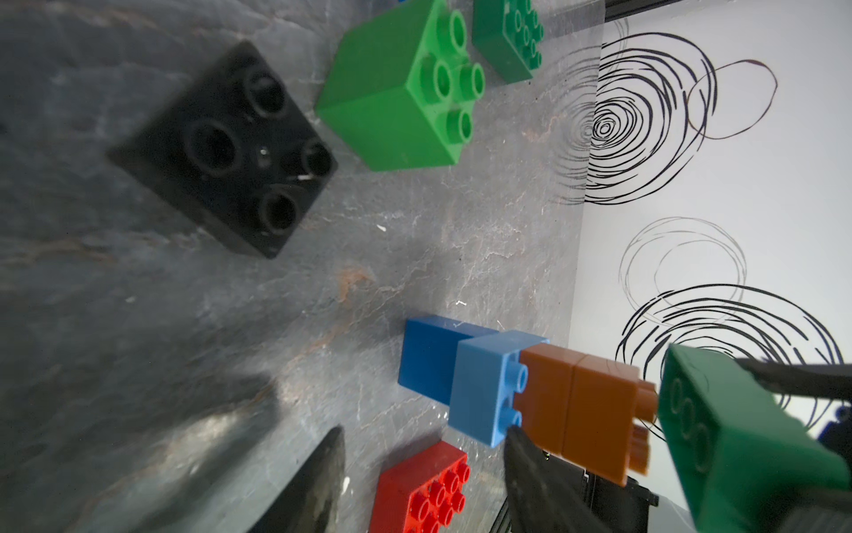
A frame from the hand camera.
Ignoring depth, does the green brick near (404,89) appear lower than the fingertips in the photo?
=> No.
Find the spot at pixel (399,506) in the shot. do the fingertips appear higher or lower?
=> In the shot, the fingertips appear higher than the spot at pixel (399,506).
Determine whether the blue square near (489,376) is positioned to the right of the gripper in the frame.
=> yes
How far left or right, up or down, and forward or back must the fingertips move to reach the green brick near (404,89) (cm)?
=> My fingers reach the green brick near (404,89) once I move 0.5 cm to the left, 9.2 cm up and 2.7 cm forward.
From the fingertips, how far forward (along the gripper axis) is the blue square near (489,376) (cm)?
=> Projected onto the approach axis, the distance from the fingertips to the blue square near (489,376) comes to 1.7 cm.
